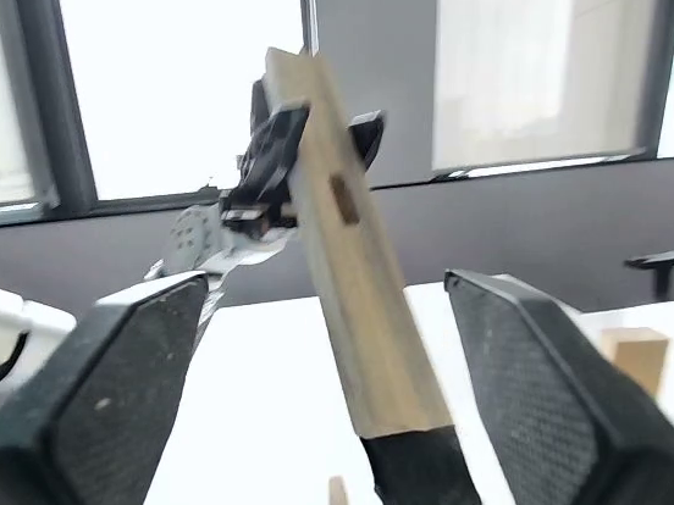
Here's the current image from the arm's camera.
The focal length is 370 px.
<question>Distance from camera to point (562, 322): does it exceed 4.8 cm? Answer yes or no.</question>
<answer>Yes</answer>
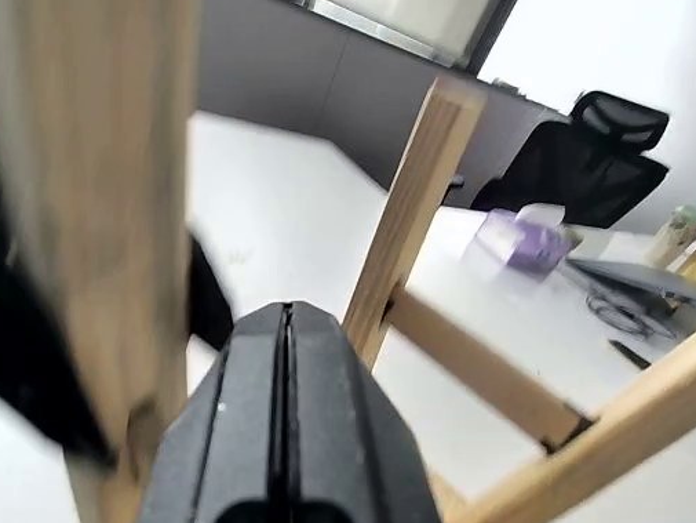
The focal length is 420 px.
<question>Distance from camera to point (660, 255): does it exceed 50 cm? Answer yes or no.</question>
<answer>Yes</answer>
